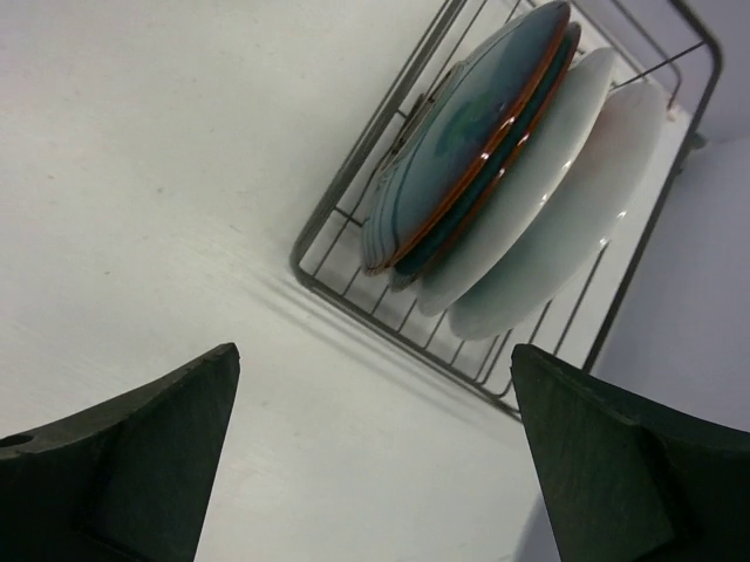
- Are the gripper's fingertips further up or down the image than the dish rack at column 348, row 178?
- Down
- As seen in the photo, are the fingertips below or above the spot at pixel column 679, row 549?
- Above
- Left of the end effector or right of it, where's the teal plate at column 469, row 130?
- Right
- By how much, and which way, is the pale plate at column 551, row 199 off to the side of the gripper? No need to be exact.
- 9 cm right
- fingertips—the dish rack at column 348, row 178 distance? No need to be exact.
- 29 cm
